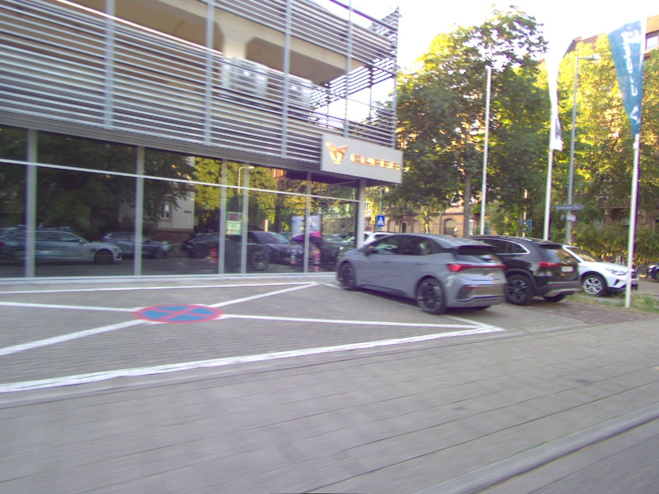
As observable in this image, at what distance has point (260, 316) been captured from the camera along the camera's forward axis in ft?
22.0

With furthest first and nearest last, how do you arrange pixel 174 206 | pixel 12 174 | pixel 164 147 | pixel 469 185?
pixel 174 206 → pixel 469 185 → pixel 164 147 → pixel 12 174

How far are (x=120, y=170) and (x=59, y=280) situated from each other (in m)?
2.68

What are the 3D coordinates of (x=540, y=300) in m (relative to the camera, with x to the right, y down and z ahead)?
(5.16, 1.27, 10.04)

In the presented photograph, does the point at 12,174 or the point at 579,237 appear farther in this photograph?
the point at 579,237

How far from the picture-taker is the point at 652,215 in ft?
101

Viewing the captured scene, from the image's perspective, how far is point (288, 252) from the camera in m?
14.1

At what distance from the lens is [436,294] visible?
7.96 meters

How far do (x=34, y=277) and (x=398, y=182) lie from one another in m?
12.5

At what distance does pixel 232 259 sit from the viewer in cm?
1114

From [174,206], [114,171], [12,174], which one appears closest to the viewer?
[12,174]

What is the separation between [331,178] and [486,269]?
7250mm

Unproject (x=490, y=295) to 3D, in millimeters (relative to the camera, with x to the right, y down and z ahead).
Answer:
(3189, 926, 8083)

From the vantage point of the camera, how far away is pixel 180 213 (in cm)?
3370

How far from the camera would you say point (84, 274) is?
8955 mm

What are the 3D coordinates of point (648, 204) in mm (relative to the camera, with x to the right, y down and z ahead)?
(20383, -2579, 26323)

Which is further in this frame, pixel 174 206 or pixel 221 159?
pixel 174 206

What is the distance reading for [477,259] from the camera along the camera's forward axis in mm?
7967

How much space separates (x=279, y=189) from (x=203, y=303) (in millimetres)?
5238

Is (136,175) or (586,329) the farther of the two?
(136,175)

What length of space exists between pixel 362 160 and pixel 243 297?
6.07m

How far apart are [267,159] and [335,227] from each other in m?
39.4

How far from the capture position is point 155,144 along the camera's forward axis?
32.1 ft
